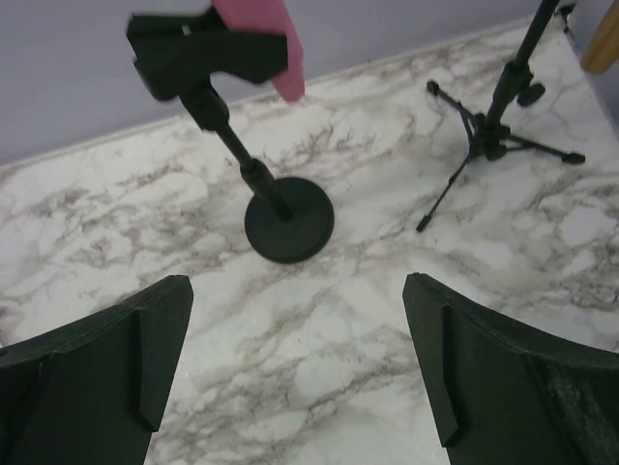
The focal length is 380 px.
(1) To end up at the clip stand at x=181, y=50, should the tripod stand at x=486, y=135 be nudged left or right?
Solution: left
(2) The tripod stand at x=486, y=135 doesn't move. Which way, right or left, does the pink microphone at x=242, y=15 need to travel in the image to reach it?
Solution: right
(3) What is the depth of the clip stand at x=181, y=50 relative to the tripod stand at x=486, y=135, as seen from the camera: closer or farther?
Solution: closer
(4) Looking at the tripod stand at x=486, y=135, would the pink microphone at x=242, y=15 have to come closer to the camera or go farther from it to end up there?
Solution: farther
